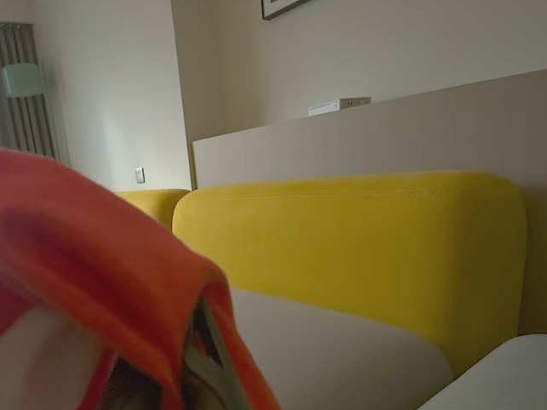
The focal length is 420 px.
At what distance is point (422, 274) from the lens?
3.305 ft

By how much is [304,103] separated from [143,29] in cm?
88.0

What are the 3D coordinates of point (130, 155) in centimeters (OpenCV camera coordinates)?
(-78.8, -28.3, 225.4)

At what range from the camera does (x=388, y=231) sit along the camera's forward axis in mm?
1056

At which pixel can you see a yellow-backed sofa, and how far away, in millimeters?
(350, 252), 1122 millimeters

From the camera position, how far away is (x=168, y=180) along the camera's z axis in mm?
2064

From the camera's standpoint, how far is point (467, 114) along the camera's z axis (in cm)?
113.9

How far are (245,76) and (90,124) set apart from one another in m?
1.22

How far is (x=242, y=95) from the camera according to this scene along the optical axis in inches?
75.38

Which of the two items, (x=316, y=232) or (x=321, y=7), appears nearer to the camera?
(x=316, y=232)

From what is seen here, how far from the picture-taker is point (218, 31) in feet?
6.39

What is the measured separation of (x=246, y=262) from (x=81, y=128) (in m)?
1.87

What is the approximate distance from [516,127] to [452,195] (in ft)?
0.84

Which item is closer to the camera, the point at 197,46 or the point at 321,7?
the point at 321,7

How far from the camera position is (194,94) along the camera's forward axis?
1886mm

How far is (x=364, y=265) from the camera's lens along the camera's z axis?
3.603 feet

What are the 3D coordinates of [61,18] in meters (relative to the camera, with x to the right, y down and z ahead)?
(-1.357, -1.228, 2.558)

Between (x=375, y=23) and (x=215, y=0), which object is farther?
(x=215, y=0)
